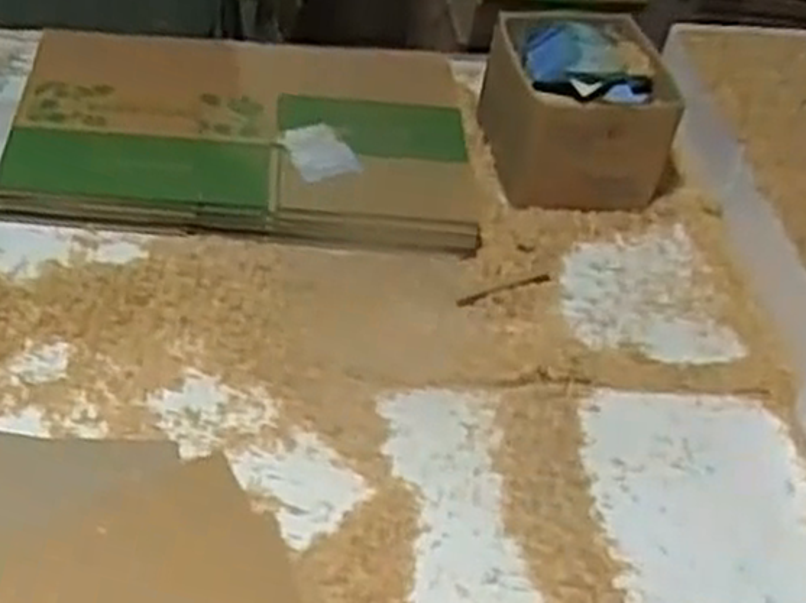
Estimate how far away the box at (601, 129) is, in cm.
108.6
